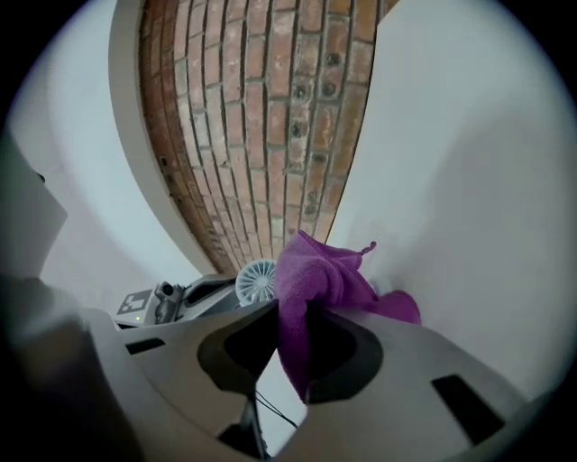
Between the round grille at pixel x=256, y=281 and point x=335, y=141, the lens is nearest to the round grille at pixel x=256, y=281.
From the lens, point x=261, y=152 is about 35 cm away.
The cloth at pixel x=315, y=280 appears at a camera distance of 10 cm.
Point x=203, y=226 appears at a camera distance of 62 cm.
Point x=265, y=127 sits 30 cm from the camera.
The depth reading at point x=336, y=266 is 10 cm.
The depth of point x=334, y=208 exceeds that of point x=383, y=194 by 24 cm.
